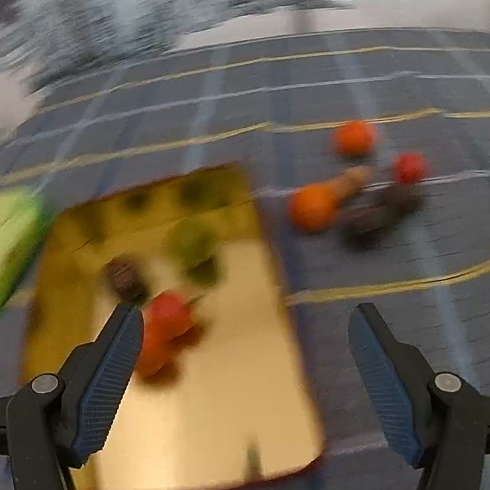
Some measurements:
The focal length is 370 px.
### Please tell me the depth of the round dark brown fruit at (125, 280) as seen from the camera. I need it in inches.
10.7 in from the camera.

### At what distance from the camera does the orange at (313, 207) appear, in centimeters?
Approximately 28.3 cm.

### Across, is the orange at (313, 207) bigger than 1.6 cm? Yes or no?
yes

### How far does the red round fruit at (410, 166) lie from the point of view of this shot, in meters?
Roughly 0.303 m.

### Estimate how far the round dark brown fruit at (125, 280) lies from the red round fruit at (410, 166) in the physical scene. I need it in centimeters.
Around 25.7 cm, point to point.

